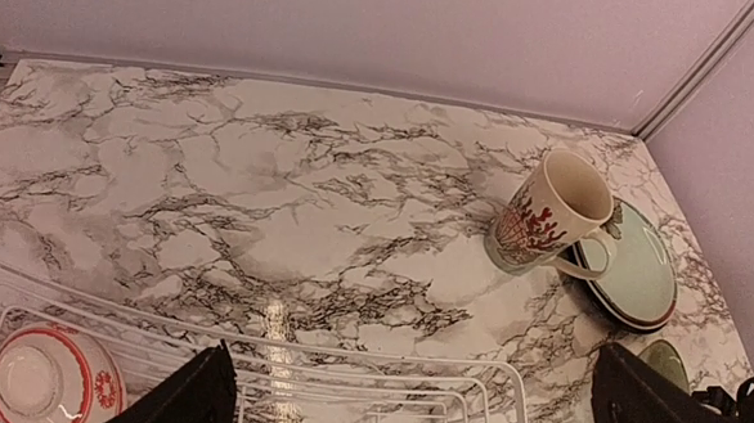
The bowl at x=67, y=397 sits 18 centimetres from the camera.
Only counting the approach direction, the rack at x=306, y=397 is forward of the fingertip plane by 14 centimetres.
To grasp the rack, the jaws have to slide left.
The end effector points straight at the bowl at x=67, y=397 after shifting 22 centimetres left and 13 centimetres down.
In the wrist camera frame, the gripper points at the rack by going down.
